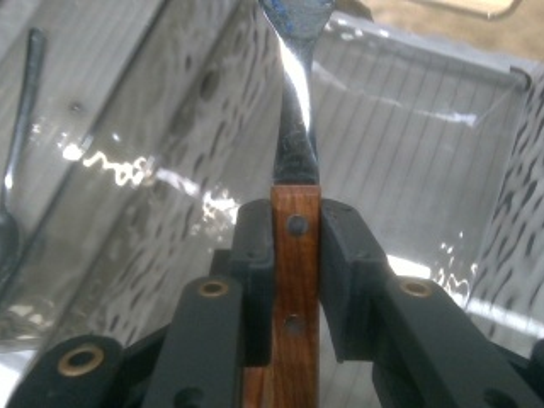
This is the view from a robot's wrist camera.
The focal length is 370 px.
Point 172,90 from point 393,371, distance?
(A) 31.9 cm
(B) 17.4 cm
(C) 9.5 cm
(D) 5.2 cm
(B)
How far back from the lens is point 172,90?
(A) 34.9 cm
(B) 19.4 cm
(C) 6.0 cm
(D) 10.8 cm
(B)
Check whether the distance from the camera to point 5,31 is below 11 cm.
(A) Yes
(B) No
(B)
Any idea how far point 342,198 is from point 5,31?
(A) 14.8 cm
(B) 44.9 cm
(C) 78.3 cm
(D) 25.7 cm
(D)
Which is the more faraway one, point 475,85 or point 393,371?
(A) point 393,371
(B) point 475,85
(B)
